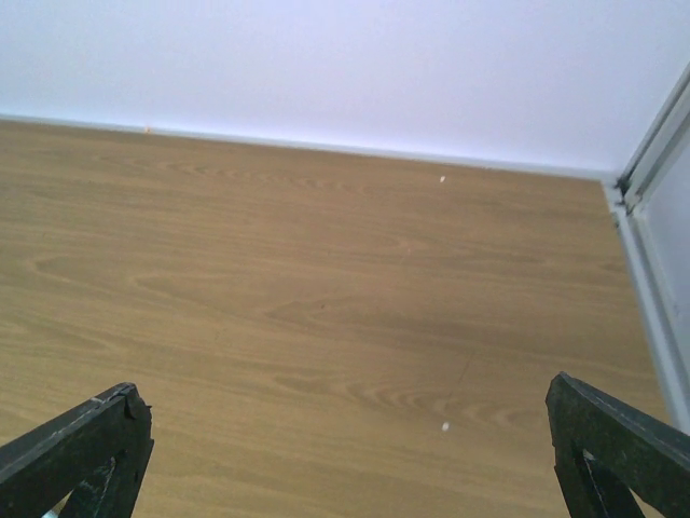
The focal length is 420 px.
Depth estimate for pixel x=530, y=84, please.

It's 18 inches away.

Is the camera more than 13 inches away from pixel x=135, y=240? Write 1 for yes and 0 for no.

1

Relative to the camera, is pixel x=613, y=266 farther off than pixel x=329, y=83? Write 1 for yes and 0 for no.

0

How far away does pixel x=74, y=227 sit from the point where this was shot?

Estimated at 18 inches.

How far is pixel x=566, y=381 from where the picture was taken?

4 inches.

What's the distance to pixel x=493, y=477 from the camera position?

The depth is 11 inches.

